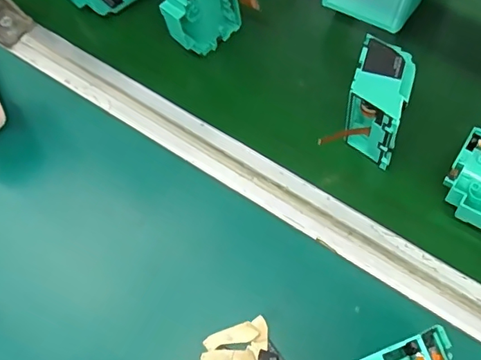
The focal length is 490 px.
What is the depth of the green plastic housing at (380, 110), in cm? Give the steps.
Edges: (395, 45), (362, 154)
Physical span ≈ 9.0 cm
Apparent span = sqrt((395 - 362)^2 + (154 - 45)^2) = 114 px
Depth = focal length * physical span / apparent span = 490 * 9.0 / 114 = 38.7 cm
